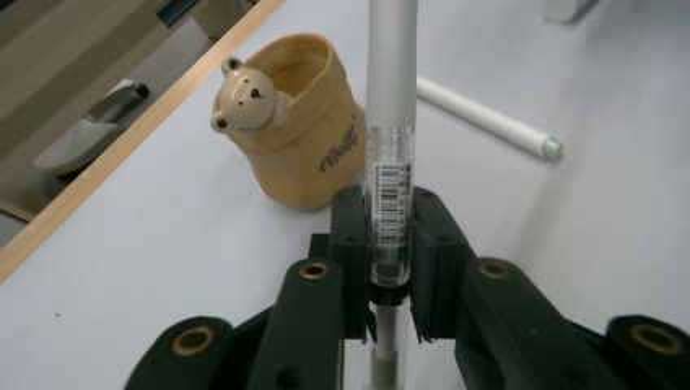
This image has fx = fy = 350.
Input: The length of the tan bear-headed cup seen at x=305, y=147 is what in mm?
Output: 104 millimetres
Input: check: width of the tan bear-headed cup seen at x=305, y=147 < 100 millimetres? Answer yes or no.
Output: yes
Input: Depth reading at the white marker seen at x=518, y=134 in mm?
Output: 202 millimetres
